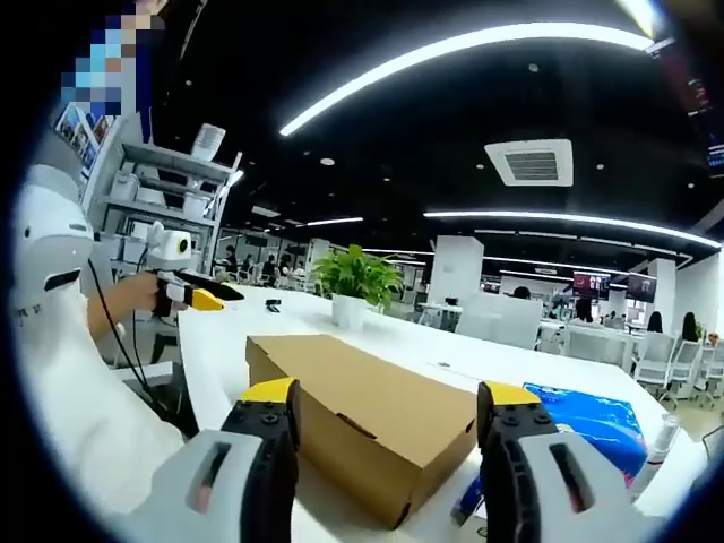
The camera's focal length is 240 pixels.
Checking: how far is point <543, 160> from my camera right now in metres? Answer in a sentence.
By my estimate, point <543, 160> is 1.85 meters from the camera.
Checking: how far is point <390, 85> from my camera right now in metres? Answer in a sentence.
By my estimate, point <390, 85> is 1.70 meters from the camera.
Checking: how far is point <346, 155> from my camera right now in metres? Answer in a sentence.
By my estimate, point <346, 155> is 3.08 meters from the camera.
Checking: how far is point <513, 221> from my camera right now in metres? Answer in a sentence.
By my estimate, point <513, 221> is 4.18 meters from the camera.
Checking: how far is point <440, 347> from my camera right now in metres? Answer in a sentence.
By my estimate, point <440, 347> is 0.85 meters from the camera.
